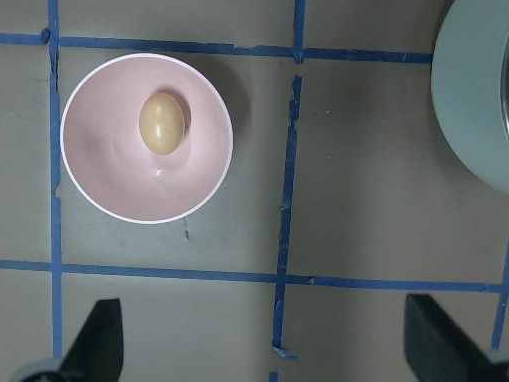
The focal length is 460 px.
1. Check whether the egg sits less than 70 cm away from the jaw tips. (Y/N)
Y
